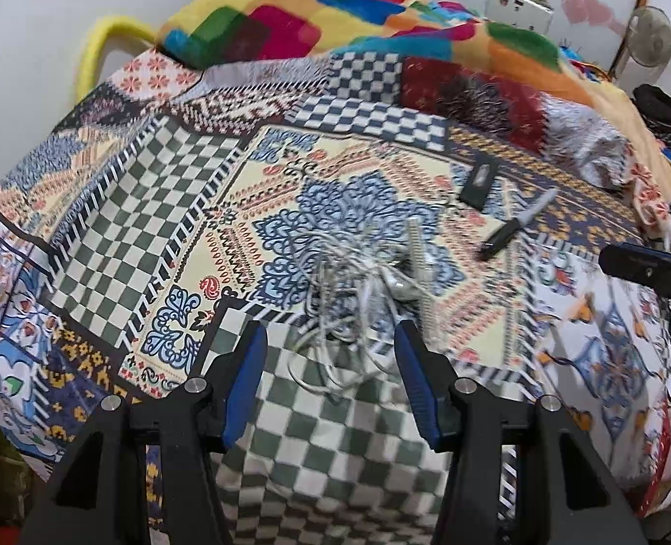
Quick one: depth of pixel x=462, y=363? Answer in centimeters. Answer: Maybe 16 centimeters.
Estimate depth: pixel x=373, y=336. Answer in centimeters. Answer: About 17 centimeters from the camera.
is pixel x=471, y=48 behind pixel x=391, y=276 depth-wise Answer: Yes.
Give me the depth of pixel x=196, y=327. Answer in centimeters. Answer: That's 16 centimeters.
